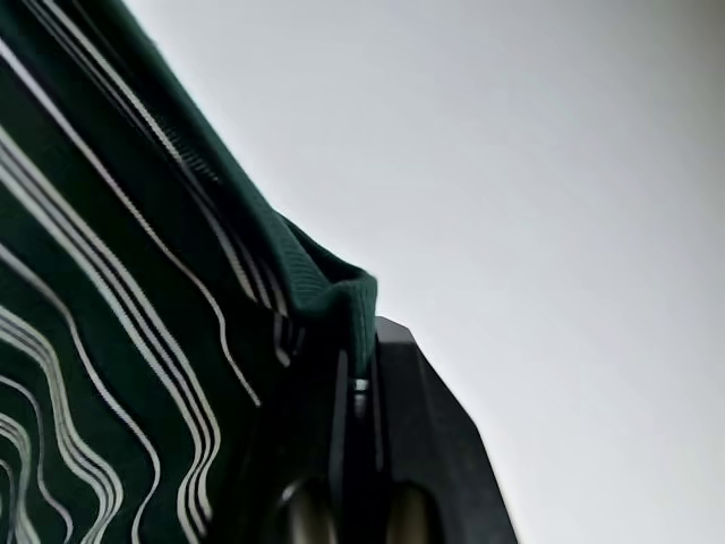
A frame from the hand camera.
- the T-shirt at (112, 285) distance to camera: 5.6 inches
- camera depth of the spot at (97, 126): 5.2 inches
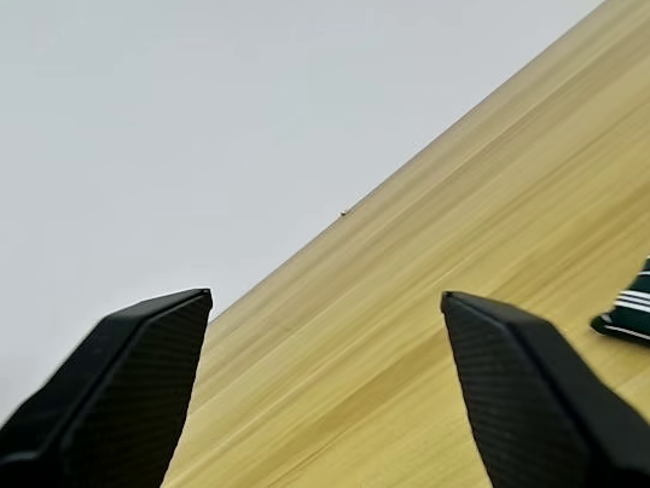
- the spot at (99, 111) distance to camera: 27.6 inches
- camera depth of the spot at (205, 111): 28.5 inches
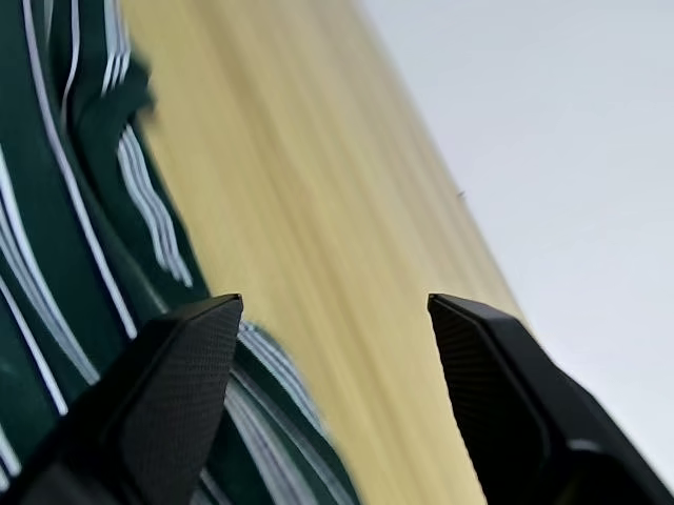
- the spot at (628, 348) distance to camera: 20.7 inches
- camera depth of the spot at (374, 413): 8.1 inches
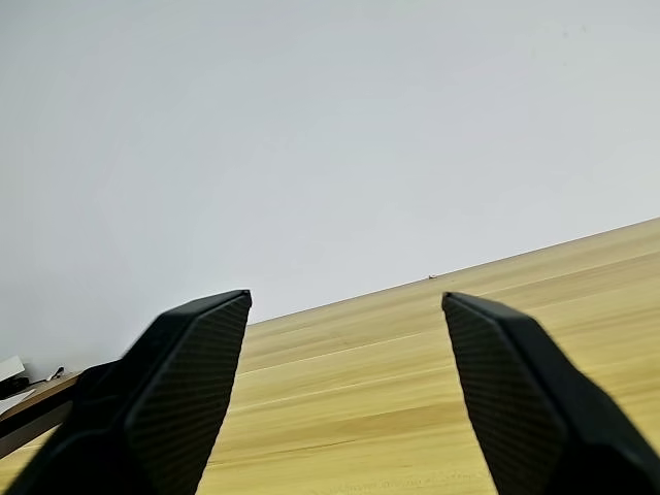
- the plain white wall at (308, 104) distance to camera: 29.6 inches
- camera depth of the spot at (463, 219): 29.4 inches
